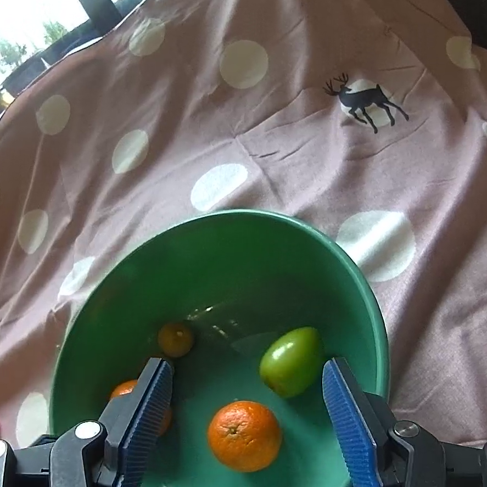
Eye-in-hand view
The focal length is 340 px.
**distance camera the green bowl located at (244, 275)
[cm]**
Approx. 23.6 cm.

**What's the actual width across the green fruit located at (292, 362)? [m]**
Approx. 0.042 m.

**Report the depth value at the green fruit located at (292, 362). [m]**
Approx. 0.194 m.

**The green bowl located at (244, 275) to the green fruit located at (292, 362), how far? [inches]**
Approx. 2.8 in.

